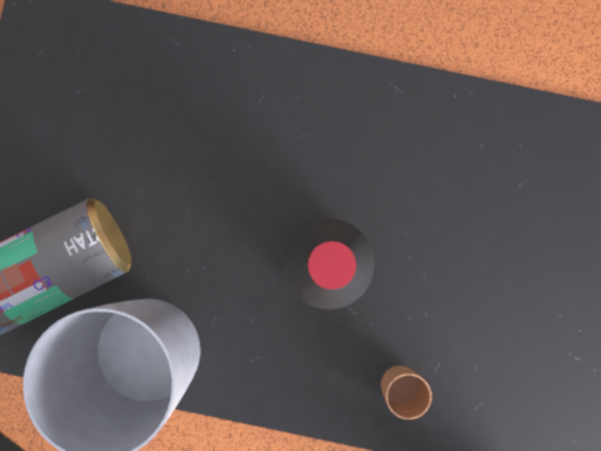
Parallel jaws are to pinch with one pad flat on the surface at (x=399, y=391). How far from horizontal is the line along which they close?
90°.
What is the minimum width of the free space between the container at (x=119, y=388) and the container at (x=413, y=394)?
150 mm.
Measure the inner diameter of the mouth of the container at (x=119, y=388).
93 mm.
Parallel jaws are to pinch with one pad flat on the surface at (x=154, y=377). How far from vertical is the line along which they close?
0°.
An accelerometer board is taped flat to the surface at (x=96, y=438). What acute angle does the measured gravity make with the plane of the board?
1°.
